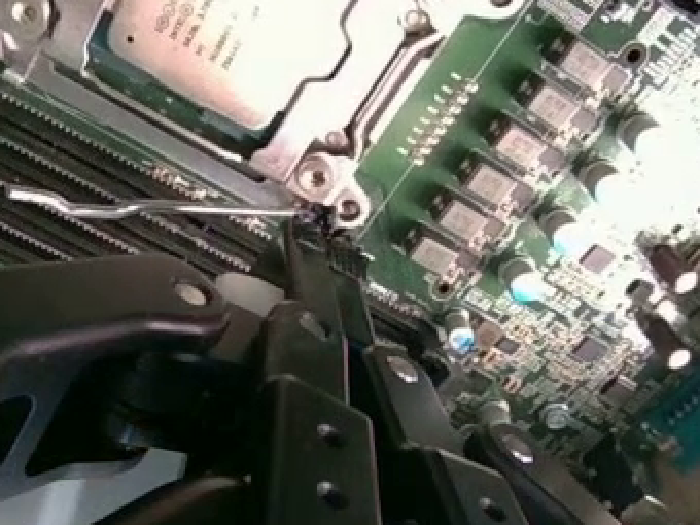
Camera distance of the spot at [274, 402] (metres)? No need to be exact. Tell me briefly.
It's roughly 0.09 meters from the lens.

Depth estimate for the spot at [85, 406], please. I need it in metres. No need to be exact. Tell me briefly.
Approximately 0.10 meters.

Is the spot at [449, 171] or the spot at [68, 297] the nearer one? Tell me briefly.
Going with the spot at [68, 297].

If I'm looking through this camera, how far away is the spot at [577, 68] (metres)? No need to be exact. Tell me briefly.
Looks like 0.18 meters.

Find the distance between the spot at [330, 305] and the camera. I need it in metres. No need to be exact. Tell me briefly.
0.13 meters.

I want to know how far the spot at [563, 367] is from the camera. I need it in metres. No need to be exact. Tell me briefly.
0.22 meters.

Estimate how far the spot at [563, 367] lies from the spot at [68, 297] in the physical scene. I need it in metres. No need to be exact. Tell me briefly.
The distance is about 0.16 meters.

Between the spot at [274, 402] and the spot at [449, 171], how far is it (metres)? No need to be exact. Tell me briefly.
Estimated: 0.11 meters.

